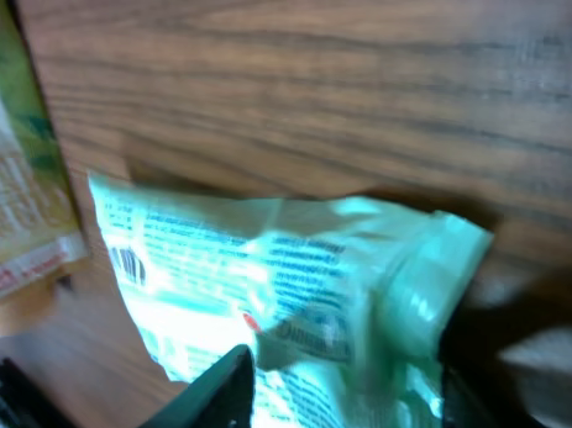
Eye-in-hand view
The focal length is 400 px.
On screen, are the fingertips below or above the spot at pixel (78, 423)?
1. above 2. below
1
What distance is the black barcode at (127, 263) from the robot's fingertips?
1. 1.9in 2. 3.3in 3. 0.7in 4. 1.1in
2
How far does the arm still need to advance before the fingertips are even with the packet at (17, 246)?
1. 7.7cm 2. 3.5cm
1
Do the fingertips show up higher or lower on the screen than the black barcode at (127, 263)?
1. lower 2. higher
1
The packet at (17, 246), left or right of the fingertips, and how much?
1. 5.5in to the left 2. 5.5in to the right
1
